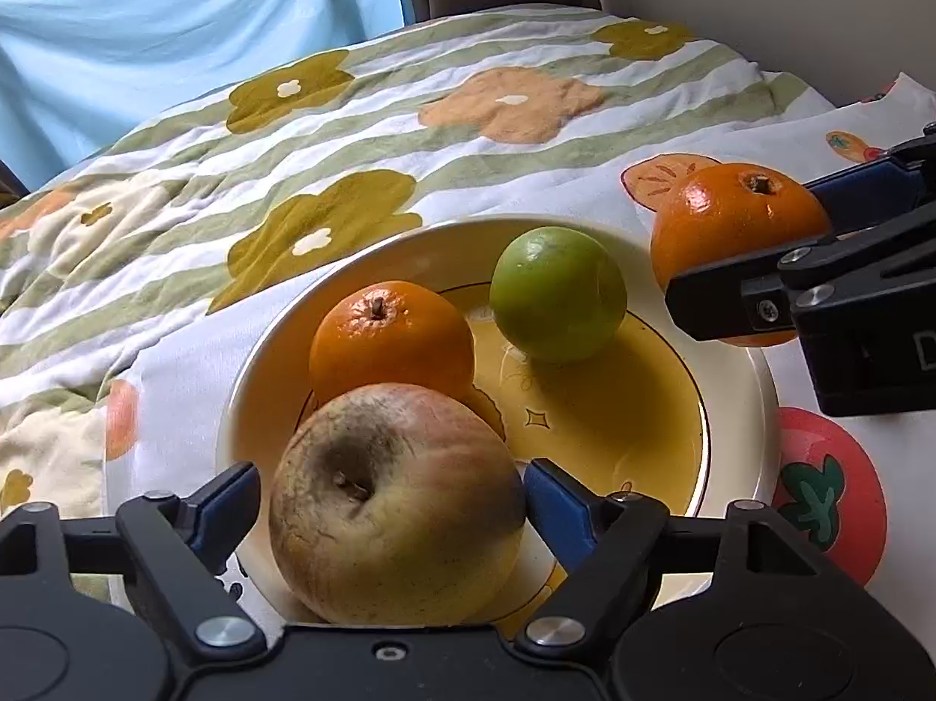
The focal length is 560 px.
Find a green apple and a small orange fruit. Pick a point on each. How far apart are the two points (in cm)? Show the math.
Green apple: at (556, 299), depth ≈ 19.2 cm
Small orange fruit: at (393, 329), depth ≈ 18.8 cm
Difference in the image plane ≈ 5.9 cm
Depth difference = 19.2 - 18.8 = 0.4 cm
Total distance = sqrt(difference in the image plane^2 + depth difference^2) = sqrt(5.9^2 + 0.4^2) = 5.9 cm
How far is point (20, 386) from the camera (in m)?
0.62
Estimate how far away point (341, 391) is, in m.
0.19
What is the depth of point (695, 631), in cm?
5.6
